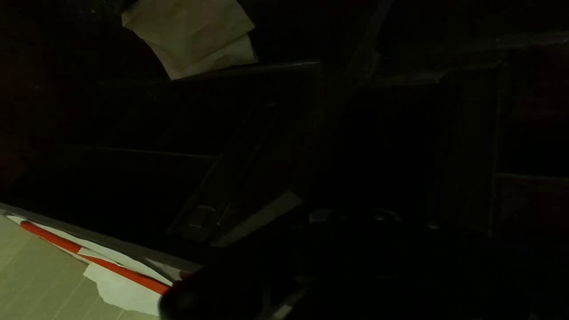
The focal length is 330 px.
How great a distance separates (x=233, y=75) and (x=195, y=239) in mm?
235

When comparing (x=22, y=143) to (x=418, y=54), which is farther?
(x=22, y=143)

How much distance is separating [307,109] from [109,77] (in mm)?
391

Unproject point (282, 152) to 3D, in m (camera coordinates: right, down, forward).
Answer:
(-0.003, -0.009, 0.313)

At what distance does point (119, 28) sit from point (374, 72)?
13.88 inches

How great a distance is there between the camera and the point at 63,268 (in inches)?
32.95

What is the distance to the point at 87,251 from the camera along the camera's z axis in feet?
1.25

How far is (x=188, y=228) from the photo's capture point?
0.943 feet

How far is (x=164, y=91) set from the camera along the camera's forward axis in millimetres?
504

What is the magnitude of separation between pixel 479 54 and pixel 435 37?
0.135 feet

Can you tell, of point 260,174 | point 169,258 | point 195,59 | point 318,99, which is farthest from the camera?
point 195,59

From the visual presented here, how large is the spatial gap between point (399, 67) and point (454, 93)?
0.06 metres

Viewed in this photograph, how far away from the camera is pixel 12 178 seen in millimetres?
474

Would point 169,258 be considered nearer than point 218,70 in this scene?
Yes

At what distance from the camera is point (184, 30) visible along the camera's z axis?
401mm

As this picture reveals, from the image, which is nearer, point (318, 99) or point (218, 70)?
point (318, 99)

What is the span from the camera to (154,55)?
1.525 ft

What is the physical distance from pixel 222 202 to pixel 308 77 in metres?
0.18

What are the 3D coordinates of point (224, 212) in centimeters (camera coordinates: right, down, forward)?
(-5.4, 4.4, 28.6)

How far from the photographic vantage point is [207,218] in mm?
287

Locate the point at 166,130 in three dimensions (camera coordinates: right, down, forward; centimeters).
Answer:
(-15.7, -4.2, 42.9)

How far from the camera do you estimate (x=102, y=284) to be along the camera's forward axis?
447mm

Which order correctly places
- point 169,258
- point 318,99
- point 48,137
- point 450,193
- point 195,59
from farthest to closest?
point 48,137
point 195,59
point 318,99
point 169,258
point 450,193
